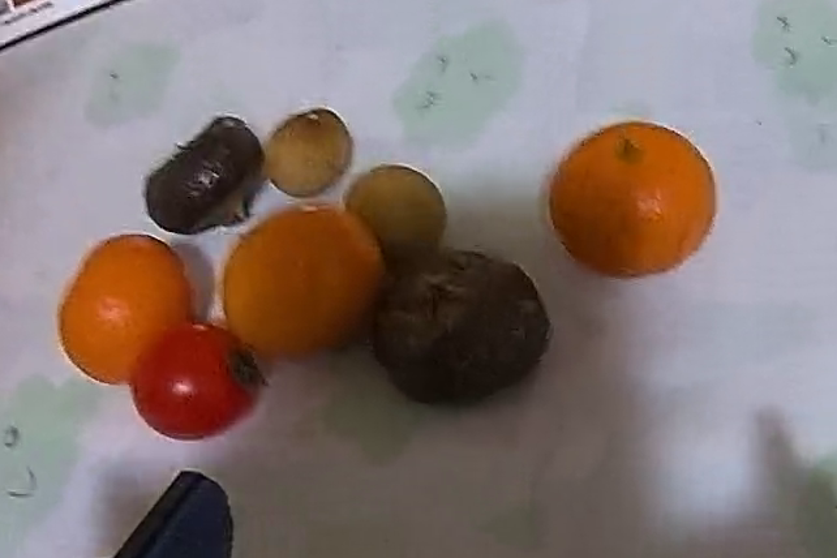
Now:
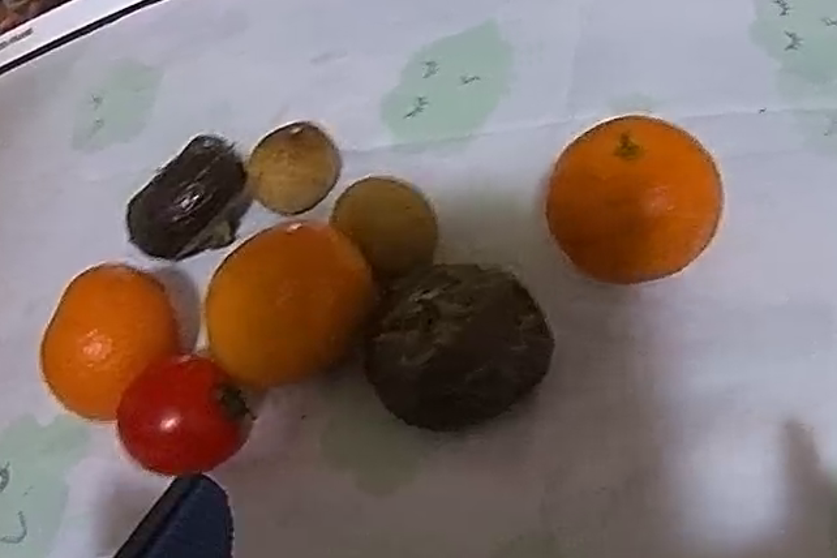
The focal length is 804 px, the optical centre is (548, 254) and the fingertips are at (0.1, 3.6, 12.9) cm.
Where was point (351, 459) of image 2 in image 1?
[354, 430]
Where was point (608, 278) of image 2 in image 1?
[604, 271]
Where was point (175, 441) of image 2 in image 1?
[187, 405]
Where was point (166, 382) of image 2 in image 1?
[180, 348]
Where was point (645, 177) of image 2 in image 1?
[644, 179]
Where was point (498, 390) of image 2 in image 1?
[496, 371]
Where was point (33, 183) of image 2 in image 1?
[49, 153]
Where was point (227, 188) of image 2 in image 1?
[244, 168]
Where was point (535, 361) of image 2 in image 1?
[532, 346]
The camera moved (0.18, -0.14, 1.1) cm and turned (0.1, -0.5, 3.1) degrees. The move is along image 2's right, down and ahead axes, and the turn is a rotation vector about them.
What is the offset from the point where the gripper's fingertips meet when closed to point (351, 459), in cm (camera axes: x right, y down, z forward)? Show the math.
Same point in image 1: (354, 430)
Lens distortion: too large to triangulate
Estimated depth ≈ 16.4 cm
Right of the camera ≈ -4.2 cm
Down from the camera ≈ 4.4 cm
Offset = (right, down, depth) − fingertips = (-4.2, 4.4, 16.4) − (0.1, 3.6, 12.9) = (-4.3, 0.8, 3.5) cm
Between the fingers? no
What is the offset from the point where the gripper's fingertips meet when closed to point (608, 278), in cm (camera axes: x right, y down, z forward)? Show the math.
Same point in image 1: (604, 271)
Lens distortion: small
Without the rotation = (604, 271) rotated by (-0.1, 0.5, -3.1) degrees = (612, 269)
Parallax in y = 269 − 278 = -9 px, too small to triangulate
Estimated depth ≈ 17.9 cm
Right of the camera = (x − centre x) × depth / focal length = (608 − 548) × 17.9 / 804 = 1.3 cm
Down from the camera = (y − centre y) × depth / focal length = (278 − 254) × 17.9 / 804 = 0.5 cm
Offset = (right, down, depth) − fingertips = (1.3, 0.5, 17.9) − (0.1, 3.6, 12.9) = (1.2, -3.1, 5.0) cm
Between the fingers? no
